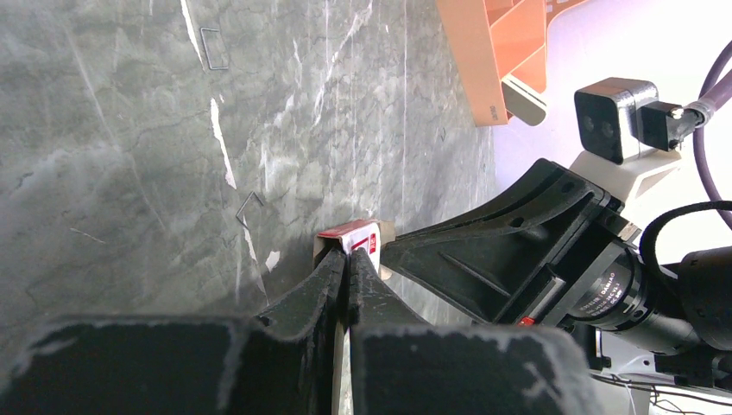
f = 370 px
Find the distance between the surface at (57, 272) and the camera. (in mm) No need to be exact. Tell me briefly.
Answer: Roughly 84 mm from the viewpoint.
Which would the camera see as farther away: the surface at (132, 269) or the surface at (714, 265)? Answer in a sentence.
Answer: The surface at (714, 265) is deeper.
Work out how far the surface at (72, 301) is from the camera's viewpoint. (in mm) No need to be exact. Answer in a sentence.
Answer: The surface at (72, 301) sits about 87 mm away.
